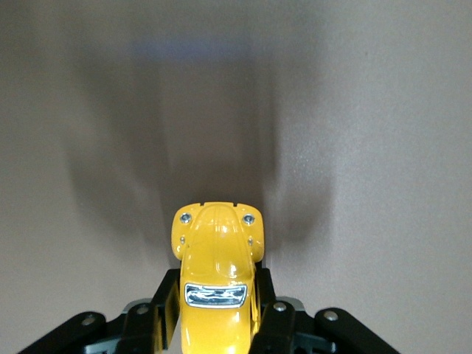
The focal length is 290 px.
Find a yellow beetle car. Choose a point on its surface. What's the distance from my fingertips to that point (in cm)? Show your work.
Where the fingertips would meet: at (218, 282), depth ≈ 16.4 cm
Yellow beetle car: at (217, 235), depth ≈ 13.3 cm
Forward = object depth − fingertip depth = 13.3 − 16.4 = -3.1 cm
Right of the fingertips ≈ 0.1 cm
Down from the fingertips ≈ -3.3 cm
Straight-line distance = √(forward² + right² + down²) = √((-3.1)² + 0.1² + (-3.3)²) = 4.5 cm
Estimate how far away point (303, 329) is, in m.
0.108
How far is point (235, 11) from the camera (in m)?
0.127
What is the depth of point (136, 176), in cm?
15.3
